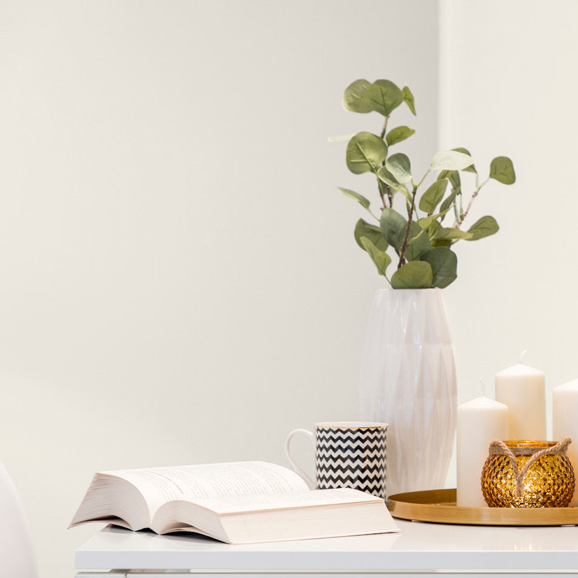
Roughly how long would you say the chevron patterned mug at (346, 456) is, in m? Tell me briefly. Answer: 0.12 m or so.
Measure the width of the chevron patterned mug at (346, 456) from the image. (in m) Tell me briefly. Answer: 0.07 m wide.
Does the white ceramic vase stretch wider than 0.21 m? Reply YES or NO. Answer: NO
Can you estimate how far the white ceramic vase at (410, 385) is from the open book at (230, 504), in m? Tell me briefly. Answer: approx 0.37 m
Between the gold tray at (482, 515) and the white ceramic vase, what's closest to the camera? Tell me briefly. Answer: The nearer one is the gold tray.
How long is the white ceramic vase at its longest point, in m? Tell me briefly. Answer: It's 0.25 m long.
